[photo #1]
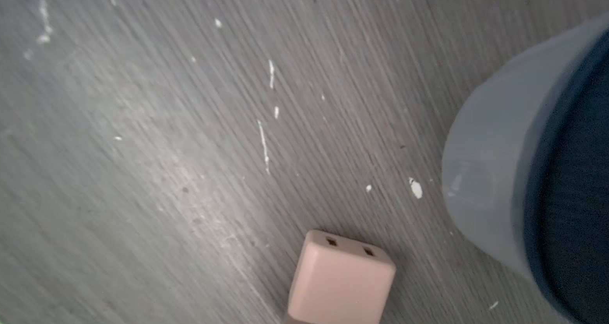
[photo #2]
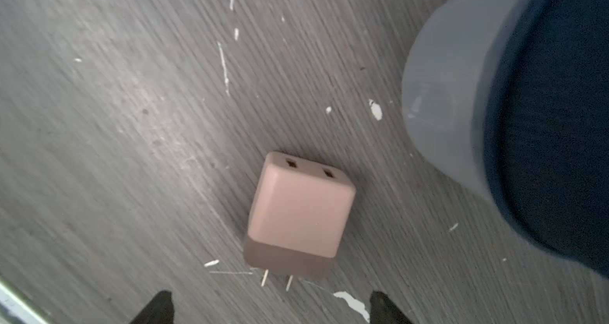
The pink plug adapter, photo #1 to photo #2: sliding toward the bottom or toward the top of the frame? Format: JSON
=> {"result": "toward the top"}
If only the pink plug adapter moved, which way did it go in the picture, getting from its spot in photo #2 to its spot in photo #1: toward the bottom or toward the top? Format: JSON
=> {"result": "toward the bottom"}
